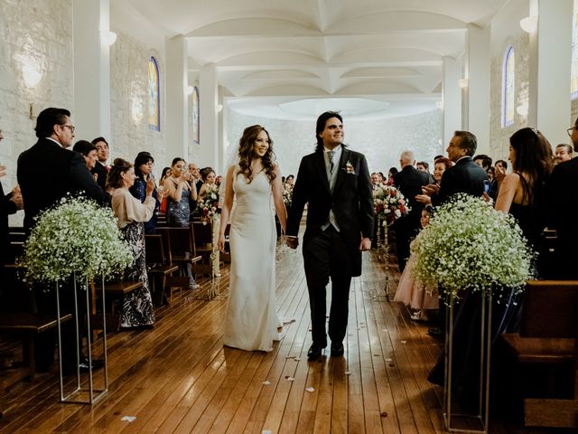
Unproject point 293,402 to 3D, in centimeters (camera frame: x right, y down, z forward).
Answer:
(2, 110, 336)

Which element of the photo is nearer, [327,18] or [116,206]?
[116,206]

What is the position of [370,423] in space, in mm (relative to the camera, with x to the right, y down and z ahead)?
(441, 1113, 3055)

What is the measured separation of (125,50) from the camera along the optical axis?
12383 millimetres

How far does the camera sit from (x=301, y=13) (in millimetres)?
13117

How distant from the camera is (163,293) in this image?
20.1 ft

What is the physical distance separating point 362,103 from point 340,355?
24.6m

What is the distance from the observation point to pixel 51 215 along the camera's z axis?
3189mm

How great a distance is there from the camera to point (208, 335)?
495cm

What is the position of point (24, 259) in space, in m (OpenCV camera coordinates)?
(-1.55, 0.25, 3.31)

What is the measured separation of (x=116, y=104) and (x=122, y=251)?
9388mm

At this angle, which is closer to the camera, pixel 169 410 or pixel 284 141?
pixel 169 410

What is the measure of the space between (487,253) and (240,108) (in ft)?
78.0

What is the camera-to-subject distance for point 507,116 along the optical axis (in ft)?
43.4

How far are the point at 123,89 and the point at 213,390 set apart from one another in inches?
395

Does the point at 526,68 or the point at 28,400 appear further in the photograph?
the point at 526,68

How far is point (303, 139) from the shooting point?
29016mm

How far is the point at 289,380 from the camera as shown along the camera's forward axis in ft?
12.4

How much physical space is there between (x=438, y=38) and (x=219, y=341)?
12.7 meters

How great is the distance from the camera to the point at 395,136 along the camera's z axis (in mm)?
28016

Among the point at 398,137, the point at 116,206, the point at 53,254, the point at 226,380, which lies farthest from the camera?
the point at 398,137

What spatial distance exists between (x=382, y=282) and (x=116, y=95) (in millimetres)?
7259

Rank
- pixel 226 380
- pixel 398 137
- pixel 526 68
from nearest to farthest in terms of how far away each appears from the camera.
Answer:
pixel 226 380 < pixel 526 68 < pixel 398 137
